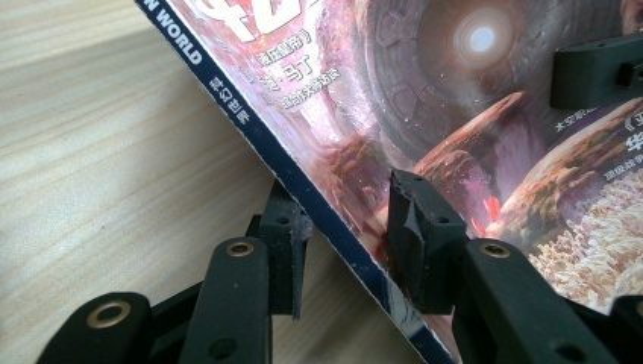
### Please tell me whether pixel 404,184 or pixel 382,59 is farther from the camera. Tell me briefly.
Between pixel 382,59 and pixel 404,184, the one that lies farther from the camera is pixel 382,59.

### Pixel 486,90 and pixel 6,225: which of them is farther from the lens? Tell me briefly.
Given pixel 486,90 and pixel 6,225, the farther one from the lens is pixel 486,90.

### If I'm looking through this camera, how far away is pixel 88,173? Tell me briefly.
Pixel 88,173 lies at roughly 0.130 m from the camera.

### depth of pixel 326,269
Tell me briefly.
From where the picture was taken, pixel 326,269 is about 0.144 m away.

